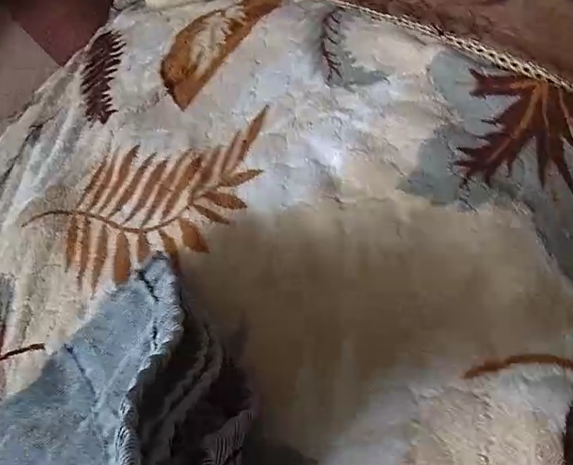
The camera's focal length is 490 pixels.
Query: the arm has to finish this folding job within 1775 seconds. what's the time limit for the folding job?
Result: the time limit is 1775 seconds.
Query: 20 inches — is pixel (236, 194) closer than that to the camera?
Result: yes
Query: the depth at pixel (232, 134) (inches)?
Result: 12.0 inches
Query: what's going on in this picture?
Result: a soft, plush blanket with a leaf print is spread out, with a folded blue-grey cloth lying on it at the lower left.
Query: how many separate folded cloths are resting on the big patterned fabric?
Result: just one
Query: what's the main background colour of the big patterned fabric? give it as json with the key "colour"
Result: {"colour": "cream"}
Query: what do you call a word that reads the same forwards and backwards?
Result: it's called a palindrome.
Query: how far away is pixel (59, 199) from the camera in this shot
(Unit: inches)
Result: 13.0 inches
